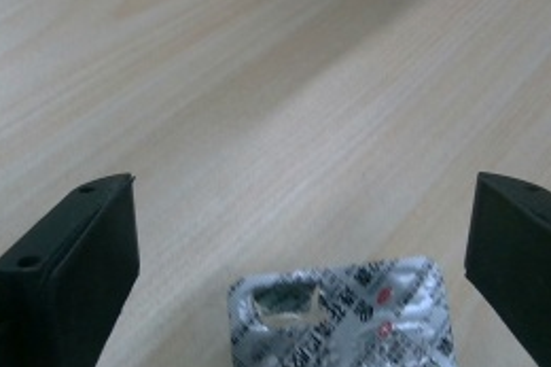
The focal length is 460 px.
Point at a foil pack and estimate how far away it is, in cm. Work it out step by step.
Position in the image: (344, 346)
Endpoints: (231, 356), (451, 339)
Span in pixels = sqrt((451 - 231)^2 + (356 - 339)^2) = 221 px
Physical span: about 5.6 cm
Distance from the camera = focal length * physical span / span in pixels = 460 * 5.6 / 221 = 11.7 cm
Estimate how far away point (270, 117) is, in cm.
16.6
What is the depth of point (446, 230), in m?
0.149
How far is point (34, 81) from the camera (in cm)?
16.6
